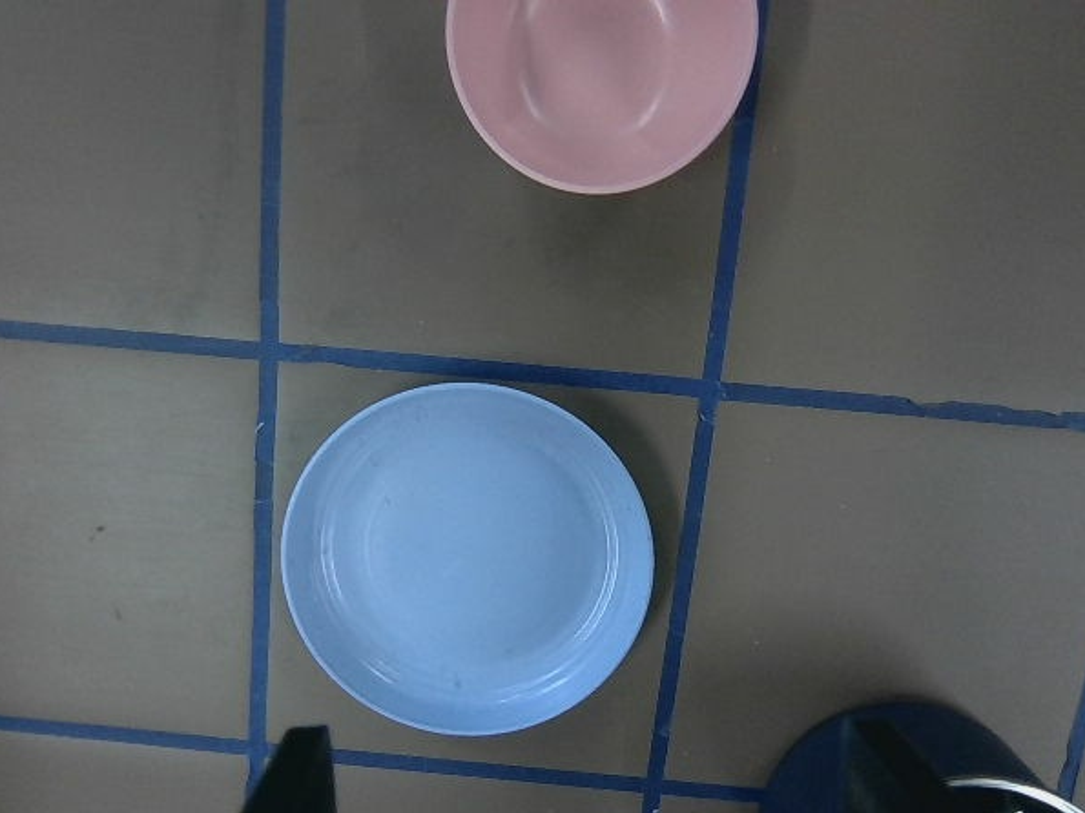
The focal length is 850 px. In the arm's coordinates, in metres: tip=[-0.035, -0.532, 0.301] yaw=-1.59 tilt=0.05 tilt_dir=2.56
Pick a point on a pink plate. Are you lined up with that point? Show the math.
Pink plate: pixel (599, 95)
Spot straight below the gripper: (559, 467)
Offset right in the picture ≈ 0.022 m
Offset up in the picture ≈ 0.187 m
Picture right, in the arm's axes = (cos(yaw), sin(yaw)) = (cos(-1.59), sin(-1.59)) = (-0.019, -1.000)
Picture up, in the arm's axes = (-sin(yaw), cos(yaw)) = (1.000, -0.019)
Move = offset right × picture right + offset up × picture up = 0.022 × (-0.019, -1.000) + 0.187 × (1.000, -0.019) = (0.187, -0.026) m
New position = tip + move = (-0.035, -0.532) + (0.187, -0.026) = (0.152, -0.558) m
Distance to move = √(0.187² + (-0.026)²) = 0.189 m
Lined up (within 0.02 m)? 0.189 ≥ 0.02, so no
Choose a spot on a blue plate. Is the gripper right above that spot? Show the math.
Blue plate: pixel (469, 547)
Spot straight below the gripper: (559, 467)
Offset right in the picture ≈ -0.051 m
Offset up in the picture ≈ -0.046 m
Picture right, in the arm's axes = (cos(yaw), sin(yaw)) = (cos(-1.59), sin(-1.59)) = (-0.019, -1.000)
Picture up, in the arm's axes = (-sin(yaw), cos(yaw)) = (1.000, -0.019)
Move = offset right × picture right + offset up × picture up = -0.051 × (-0.019, -1.000) + (-0.046) × (1.000, -0.019) = (-0.045, 0.052) m
New position = tip + move = (-0.035, -0.532) + (-0.045, 0.052) = (-0.080, -0.480) m
Distance to move = √((-0.045)² + 0.052²) = 0.069 m
Lined up (within 0.02 m)? 0.069 ≥ 0.02, so no
